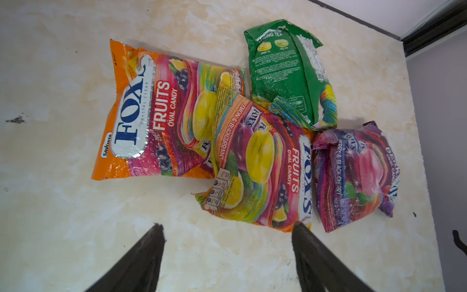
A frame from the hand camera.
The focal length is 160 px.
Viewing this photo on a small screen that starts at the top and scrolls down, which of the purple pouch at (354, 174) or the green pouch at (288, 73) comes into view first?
The green pouch
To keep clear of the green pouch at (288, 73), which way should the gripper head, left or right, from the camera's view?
Left
